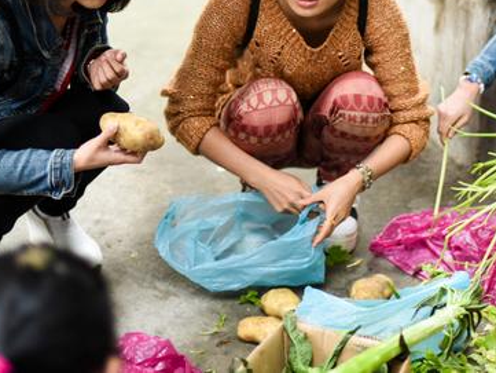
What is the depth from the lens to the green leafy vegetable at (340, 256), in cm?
277.1
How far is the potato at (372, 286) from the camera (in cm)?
255.7
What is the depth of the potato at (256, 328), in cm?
241.2
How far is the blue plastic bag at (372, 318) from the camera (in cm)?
229.3
